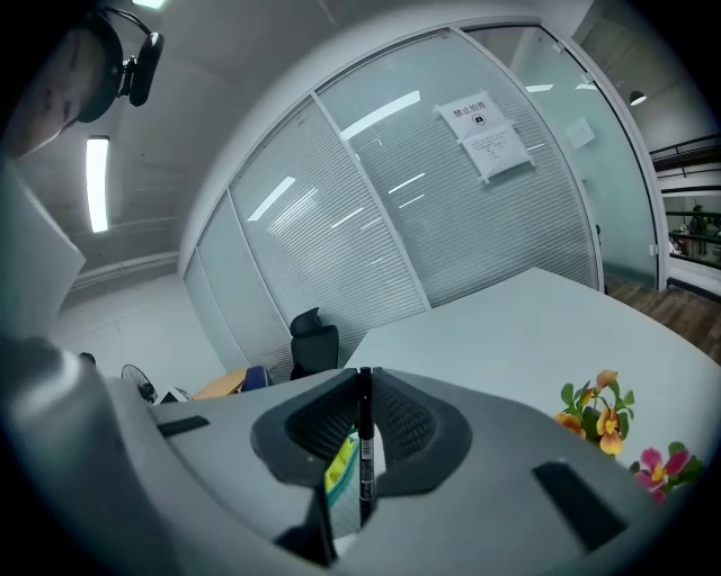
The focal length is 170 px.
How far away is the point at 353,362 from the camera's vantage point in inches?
29.06

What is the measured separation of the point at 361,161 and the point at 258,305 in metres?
1.439

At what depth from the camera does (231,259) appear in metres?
1.425

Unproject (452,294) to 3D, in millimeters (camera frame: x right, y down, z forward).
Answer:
(473, 44, 863)

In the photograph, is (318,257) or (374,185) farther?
(318,257)

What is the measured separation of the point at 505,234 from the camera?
700mm

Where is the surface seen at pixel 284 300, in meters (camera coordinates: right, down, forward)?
(-0.641, 0.120, 1.282)

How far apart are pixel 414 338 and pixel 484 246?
58.4 centimetres

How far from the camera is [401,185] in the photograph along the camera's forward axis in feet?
2.663

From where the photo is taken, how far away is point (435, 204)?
2.571 ft

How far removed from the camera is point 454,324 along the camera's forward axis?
63.1 centimetres

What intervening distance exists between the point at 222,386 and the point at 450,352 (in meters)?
1.928

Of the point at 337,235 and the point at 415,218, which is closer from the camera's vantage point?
the point at 415,218

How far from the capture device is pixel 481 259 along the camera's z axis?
77.1 cm

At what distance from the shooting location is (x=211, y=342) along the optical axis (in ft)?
7.134

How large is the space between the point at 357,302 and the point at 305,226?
597 millimetres

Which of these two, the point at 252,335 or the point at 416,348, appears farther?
the point at 252,335
